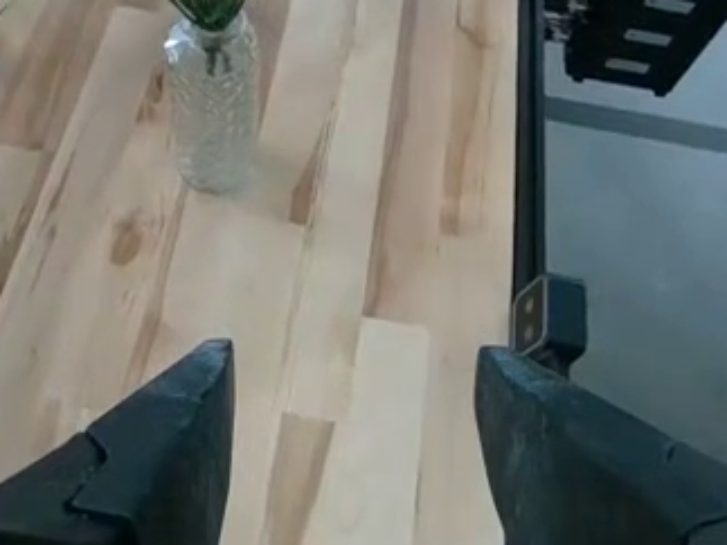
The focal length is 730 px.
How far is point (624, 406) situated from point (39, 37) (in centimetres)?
119.5

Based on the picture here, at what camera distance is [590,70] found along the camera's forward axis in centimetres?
81.4

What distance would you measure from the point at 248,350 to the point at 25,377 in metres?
0.131

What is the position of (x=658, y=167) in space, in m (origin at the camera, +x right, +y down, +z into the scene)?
(0.644, -0.232, 1.657)

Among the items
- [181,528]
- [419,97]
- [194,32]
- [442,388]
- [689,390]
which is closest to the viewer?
[181,528]

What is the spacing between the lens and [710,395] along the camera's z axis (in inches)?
55.80

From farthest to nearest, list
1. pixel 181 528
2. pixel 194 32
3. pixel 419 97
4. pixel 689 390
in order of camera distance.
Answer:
pixel 689 390 → pixel 419 97 → pixel 194 32 → pixel 181 528

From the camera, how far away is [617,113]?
1.714m

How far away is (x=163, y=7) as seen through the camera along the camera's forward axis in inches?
21.62

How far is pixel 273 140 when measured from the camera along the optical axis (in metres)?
0.509

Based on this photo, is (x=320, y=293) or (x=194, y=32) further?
(x=320, y=293)

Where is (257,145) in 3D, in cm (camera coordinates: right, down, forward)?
(-7.5, -8.9, 50.5)

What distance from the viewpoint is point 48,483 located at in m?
0.062

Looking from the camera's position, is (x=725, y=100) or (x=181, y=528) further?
(x=725, y=100)

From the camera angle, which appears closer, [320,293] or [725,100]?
[320,293]

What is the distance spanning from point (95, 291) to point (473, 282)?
9.47 inches

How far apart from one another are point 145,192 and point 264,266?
0.316 feet

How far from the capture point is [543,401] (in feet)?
0.291

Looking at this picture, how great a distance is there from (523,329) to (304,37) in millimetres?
279

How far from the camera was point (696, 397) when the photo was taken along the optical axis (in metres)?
1.410

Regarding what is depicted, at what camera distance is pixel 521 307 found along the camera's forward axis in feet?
1.499

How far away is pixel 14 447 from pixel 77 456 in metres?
0.373

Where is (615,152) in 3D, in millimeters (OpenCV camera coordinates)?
(553, -268, 1659)
